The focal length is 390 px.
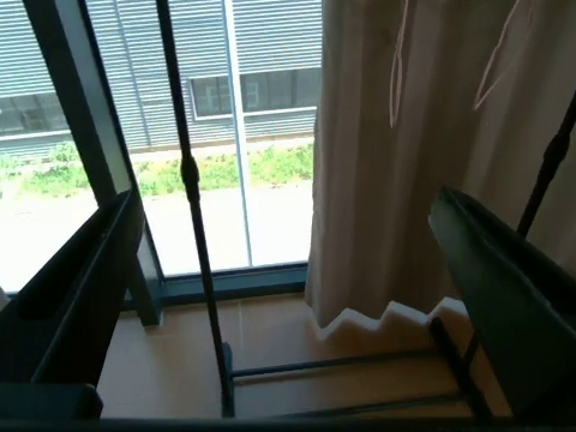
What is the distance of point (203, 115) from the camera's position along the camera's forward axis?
3.909 feet

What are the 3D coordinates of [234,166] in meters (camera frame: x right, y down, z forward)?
(-0.182, -0.169, 1.318)

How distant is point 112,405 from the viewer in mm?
1225

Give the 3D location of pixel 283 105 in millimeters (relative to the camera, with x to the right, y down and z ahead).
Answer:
(-15, -340, 1203)

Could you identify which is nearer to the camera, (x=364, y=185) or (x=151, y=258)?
(x=364, y=185)

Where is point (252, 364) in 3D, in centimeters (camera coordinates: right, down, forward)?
(-12.4, 51.1, 134.5)

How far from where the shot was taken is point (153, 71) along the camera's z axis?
42.93 inches

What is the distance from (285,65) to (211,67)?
20.9 centimetres

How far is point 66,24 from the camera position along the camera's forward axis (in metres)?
0.834

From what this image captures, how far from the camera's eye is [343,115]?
97.4 cm

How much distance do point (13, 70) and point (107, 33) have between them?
0.878 feet

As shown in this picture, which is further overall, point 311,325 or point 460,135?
point 311,325

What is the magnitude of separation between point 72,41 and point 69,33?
0.069 ft

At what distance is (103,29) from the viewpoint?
100.7cm

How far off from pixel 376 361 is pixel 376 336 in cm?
10.3

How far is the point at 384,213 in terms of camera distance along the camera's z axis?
3.833 feet

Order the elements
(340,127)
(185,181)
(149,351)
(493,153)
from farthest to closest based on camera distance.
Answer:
1. (149,351)
2. (493,153)
3. (340,127)
4. (185,181)

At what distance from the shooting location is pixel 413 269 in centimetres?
138.9

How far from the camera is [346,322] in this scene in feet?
4.901

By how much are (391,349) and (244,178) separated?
0.792 meters

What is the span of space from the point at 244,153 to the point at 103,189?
17.84 inches

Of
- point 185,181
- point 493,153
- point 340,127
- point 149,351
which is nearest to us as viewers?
point 185,181
